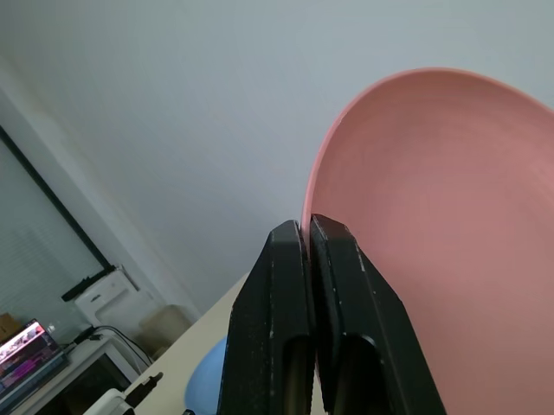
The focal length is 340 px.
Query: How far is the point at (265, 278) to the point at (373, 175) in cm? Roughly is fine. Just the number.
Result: 8
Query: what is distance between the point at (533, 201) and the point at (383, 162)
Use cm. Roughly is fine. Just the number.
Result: 8
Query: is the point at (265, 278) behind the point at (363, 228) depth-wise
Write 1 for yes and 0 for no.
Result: 0
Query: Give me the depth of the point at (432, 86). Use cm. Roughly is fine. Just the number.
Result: 14
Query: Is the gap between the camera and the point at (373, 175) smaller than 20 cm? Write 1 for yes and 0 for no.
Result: 1
